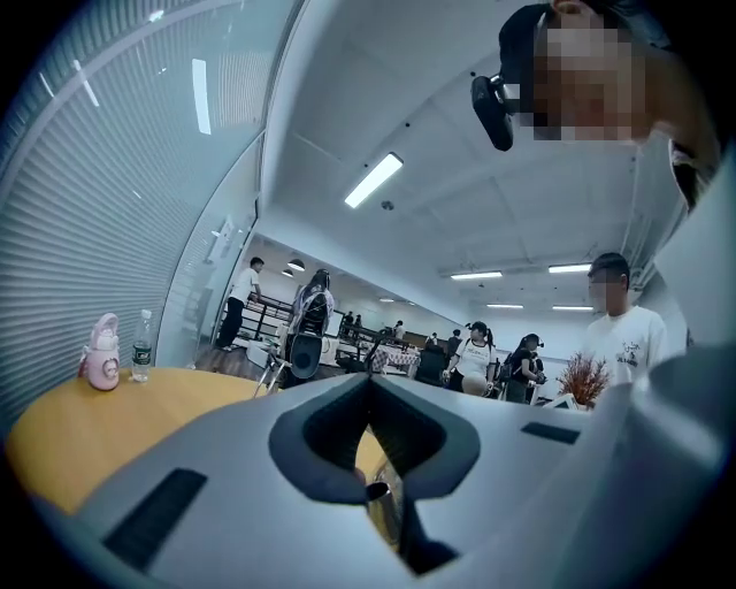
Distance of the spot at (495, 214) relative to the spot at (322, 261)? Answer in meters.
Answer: 3.613 m.
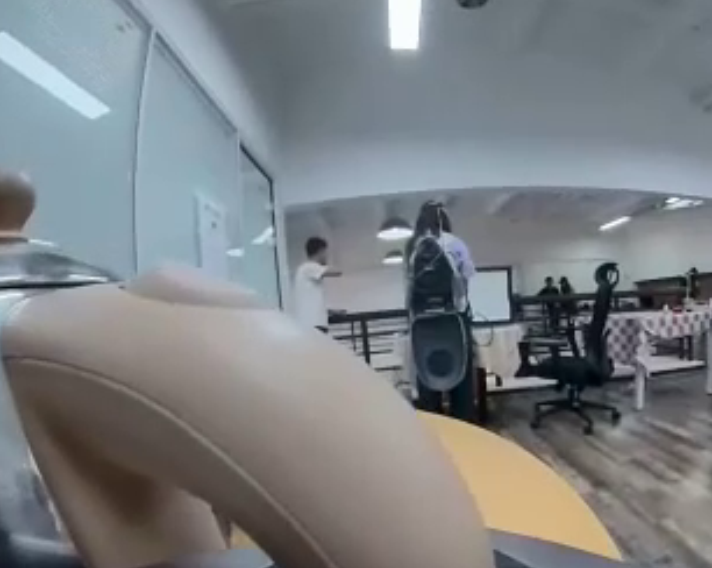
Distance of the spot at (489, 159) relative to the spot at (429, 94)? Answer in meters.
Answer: 0.949 m.
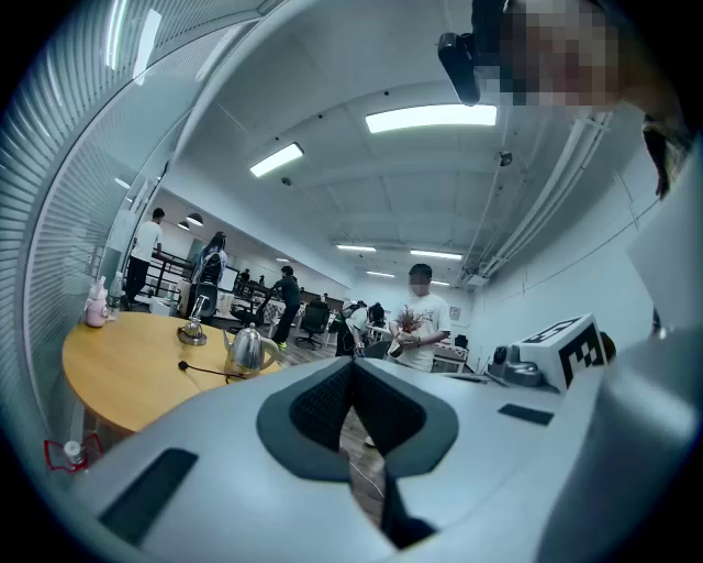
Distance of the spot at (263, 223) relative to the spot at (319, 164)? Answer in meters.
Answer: 2.089 m.
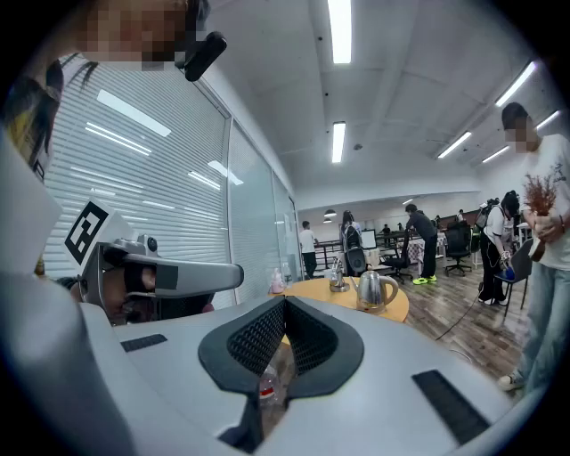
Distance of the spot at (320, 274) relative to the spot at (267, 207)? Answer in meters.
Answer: 2.990 m.
